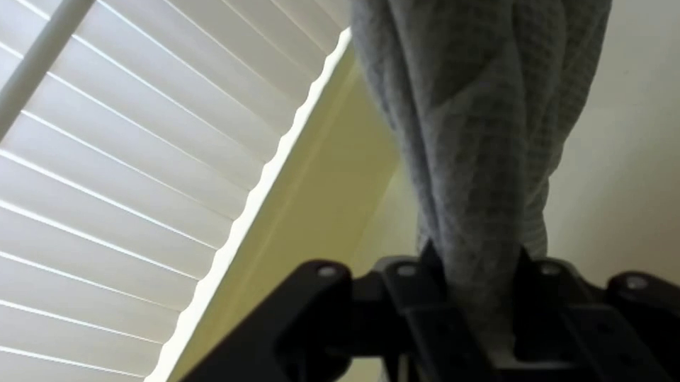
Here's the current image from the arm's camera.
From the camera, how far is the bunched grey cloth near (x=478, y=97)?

The camera is 4.5 in from the bunched grey cloth near (x=478, y=97).

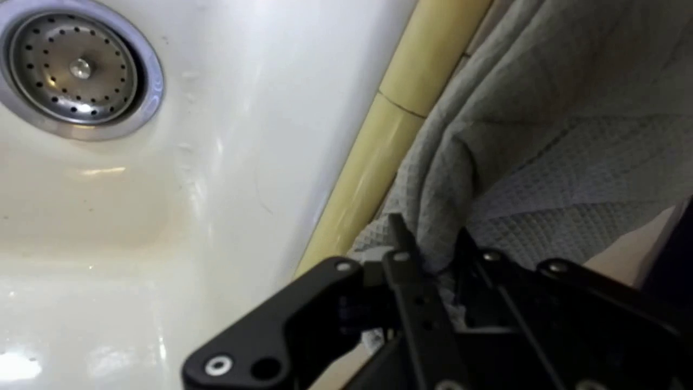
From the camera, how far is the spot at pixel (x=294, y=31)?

The camera is 9.5 in from the spot at pixel (x=294, y=31).

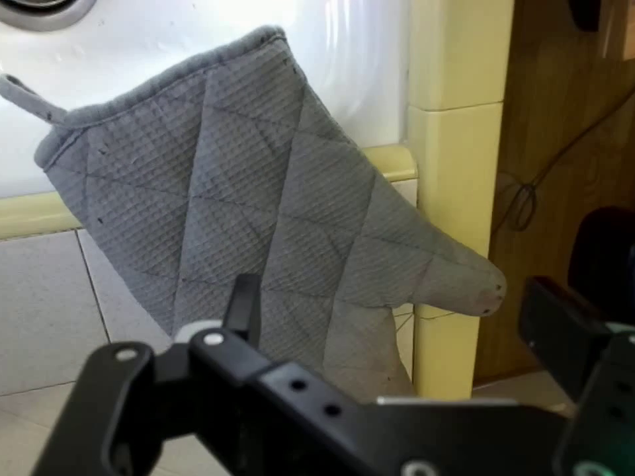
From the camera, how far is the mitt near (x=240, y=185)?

The camera is 10.0 in from the mitt near (x=240, y=185).

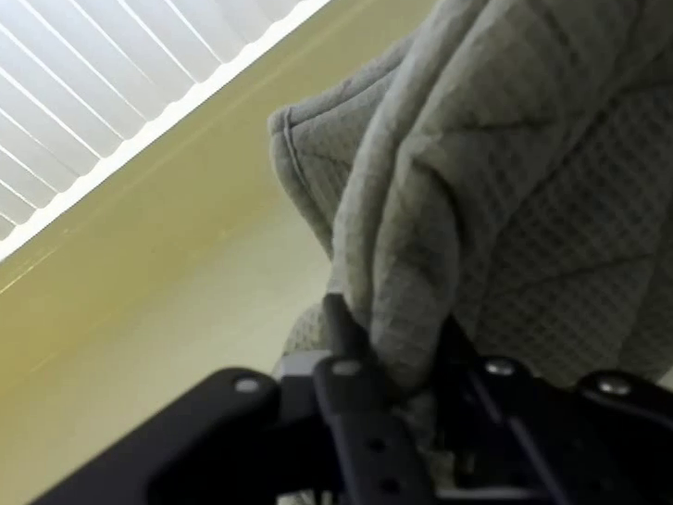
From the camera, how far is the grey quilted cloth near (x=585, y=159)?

The camera is 5.9 in from the grey quilted cloth near (x=585, y=159).

